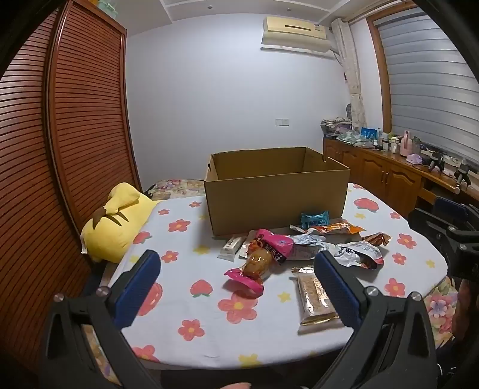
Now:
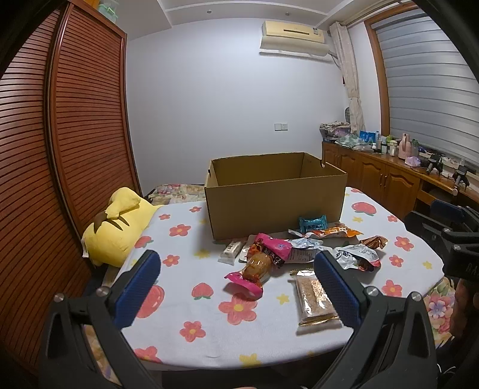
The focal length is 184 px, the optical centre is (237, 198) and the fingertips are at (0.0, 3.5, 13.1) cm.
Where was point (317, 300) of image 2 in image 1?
[319, 298]
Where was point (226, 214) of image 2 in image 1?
[226, 209]
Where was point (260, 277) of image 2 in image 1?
[261, 274]
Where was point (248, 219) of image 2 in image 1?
[248, 214]
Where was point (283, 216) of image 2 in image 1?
[284, 212]
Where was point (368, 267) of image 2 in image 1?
[371, 264]
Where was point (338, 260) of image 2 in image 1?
[340, 258]
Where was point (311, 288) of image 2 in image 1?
[313, 286]
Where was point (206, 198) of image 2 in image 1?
[206, 193]
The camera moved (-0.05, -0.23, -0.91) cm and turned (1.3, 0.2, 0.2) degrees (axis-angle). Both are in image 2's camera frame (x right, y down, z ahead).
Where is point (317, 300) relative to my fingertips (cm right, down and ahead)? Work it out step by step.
In image 1: (319, 298)
Lens distortion: too large to triangulate
Depth ≈ 20.5 cm
Right of the camera ≈ 10.9 cm
Down from the camera ≈ 13.9 cm
From the fingertips = (right, down, depth) − fingertips = (10.9, 13.9, 20.5) − (0.0, 3.5, 13.1) = (10.9, 10.4, 7.4) cm
Would closing now pinch that exact spot? no
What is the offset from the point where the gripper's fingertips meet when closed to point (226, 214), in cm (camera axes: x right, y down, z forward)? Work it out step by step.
In image 1: (226, 209)
Lens distortion: small
Without the rotation = (226, 209) rotated by (-1.3, -0.2, -0.2) degrees = (225, 213)
Parallax in x = 225 − 226 = -1 px, too small to triangulate
Depth ≈ 36.2 cm
Right of the camera = (x − centre x) × depth / focal length = (226 − 237) × 36.2 / 184 = -2.2 cm
Down from the camera = (y − centre y) × depth / focal length = (214 − 198) × 36.2 / 184 = 3.1 cm
From the fingertips = (right, down, depth) − fingertips = (-2.2, 3.1, 36.2) − (0.0, 3.5, 13.1) = (-2.2, -0.4, 23.1) cm
Would closing now pinch that exact spot? no
